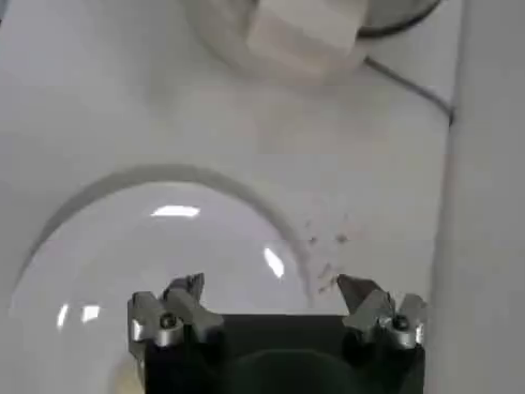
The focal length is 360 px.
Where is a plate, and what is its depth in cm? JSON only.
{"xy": [164, 230], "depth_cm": 40.5}
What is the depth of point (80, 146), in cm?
39.2
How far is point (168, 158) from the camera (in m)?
0.418
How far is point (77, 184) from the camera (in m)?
0.387
